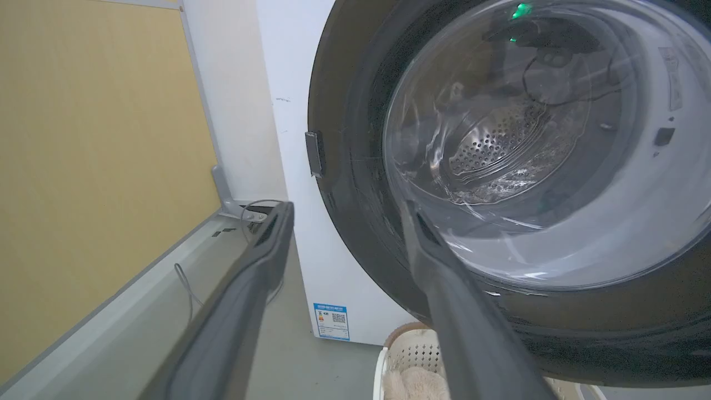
The spot at pixel 350,122 lies at roughly 34.1 centimetres from the camera.
Relative to the camera, the spot at pixel 320,172 sits at a depth of 36.5 centimetres.
As far as I can tell, the spot at pixel 331,294 is 52.3 centimetres from the camera.
Along the optical axis, the spot at pixel 127,65 is offset behind the spot at pixel 64,44 by 13.6 centimetres.
